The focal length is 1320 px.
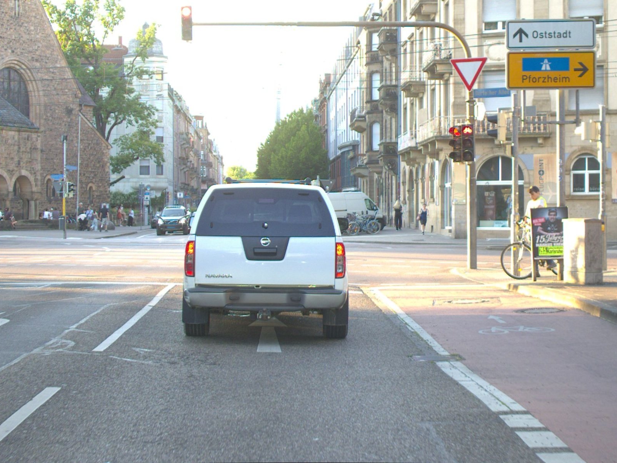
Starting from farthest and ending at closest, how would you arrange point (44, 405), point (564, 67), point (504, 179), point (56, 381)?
point (504, 179)
point (564, 67)
point (56, 381)
point (44, 405)

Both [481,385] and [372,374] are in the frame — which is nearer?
[481,385]

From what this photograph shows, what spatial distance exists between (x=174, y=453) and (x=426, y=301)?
498 inches

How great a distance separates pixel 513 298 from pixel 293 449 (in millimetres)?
12403

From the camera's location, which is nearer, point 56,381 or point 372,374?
point 56,381

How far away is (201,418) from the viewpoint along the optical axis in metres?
9.29

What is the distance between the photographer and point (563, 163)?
5887cm

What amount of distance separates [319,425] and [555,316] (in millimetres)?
8749

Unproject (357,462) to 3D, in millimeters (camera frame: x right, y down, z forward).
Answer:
(292, 1368, 7909)

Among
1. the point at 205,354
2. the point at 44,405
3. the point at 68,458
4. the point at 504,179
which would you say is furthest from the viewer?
the point at 504,179

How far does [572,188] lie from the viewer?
2314 inches

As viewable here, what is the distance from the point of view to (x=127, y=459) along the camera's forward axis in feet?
25.8

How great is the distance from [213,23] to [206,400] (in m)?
21.8

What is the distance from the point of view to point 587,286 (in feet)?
67.7

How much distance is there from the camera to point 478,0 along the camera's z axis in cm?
6034

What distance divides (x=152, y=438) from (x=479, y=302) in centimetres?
1189

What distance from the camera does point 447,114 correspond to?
67.3 metres

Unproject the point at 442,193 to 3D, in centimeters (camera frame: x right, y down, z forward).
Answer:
(703, -196, 6919)

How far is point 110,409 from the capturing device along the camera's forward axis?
9.71 metres

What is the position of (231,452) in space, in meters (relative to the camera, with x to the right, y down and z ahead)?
(-0.47, 1.35, 8.13)

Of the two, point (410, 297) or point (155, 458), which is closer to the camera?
point (155, 458)

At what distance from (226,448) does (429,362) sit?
17.4 ft

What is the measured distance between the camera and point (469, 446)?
828 centimetres
